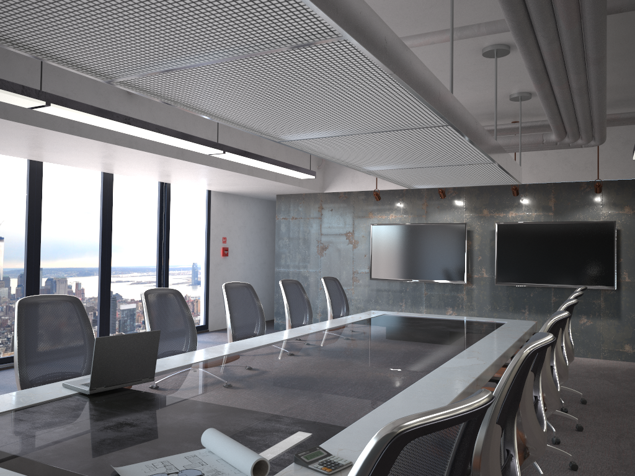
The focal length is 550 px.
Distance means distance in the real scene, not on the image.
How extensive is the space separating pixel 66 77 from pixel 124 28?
3.51 metres

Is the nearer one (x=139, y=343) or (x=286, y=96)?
(x=139, y=343)

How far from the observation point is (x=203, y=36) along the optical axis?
7.30 feet

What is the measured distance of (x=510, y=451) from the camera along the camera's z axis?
2.11 metres

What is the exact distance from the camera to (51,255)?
23.8 ft

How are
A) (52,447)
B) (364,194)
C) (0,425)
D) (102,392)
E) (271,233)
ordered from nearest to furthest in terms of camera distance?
1. (52,447)
2. (0,425)
3. (102,392)
4. (364,194)
5. (271,233)

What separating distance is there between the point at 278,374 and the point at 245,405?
66cm

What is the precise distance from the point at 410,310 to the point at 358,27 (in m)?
7.31

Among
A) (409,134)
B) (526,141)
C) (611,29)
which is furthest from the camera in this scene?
(526,141)

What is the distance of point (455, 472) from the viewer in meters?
1.28

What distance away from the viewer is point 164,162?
6810mm

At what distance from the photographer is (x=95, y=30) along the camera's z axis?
217 cm

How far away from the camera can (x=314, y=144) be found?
440 centimetres

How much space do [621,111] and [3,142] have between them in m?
7.39

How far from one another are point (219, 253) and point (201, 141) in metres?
5.13

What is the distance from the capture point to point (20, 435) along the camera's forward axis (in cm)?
206

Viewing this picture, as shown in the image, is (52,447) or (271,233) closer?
(52,447)

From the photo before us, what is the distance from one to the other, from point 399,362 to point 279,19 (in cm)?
232

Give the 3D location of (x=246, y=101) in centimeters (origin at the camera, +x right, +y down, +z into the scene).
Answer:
(-41, -79, 317)

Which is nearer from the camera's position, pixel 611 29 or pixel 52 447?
pixel 52 447

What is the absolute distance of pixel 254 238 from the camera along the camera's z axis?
11.3 meters

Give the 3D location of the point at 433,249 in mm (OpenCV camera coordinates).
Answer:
(1863, 184, 8811)

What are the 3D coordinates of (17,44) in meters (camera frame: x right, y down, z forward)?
(-1.27, -0.82, 2.33)
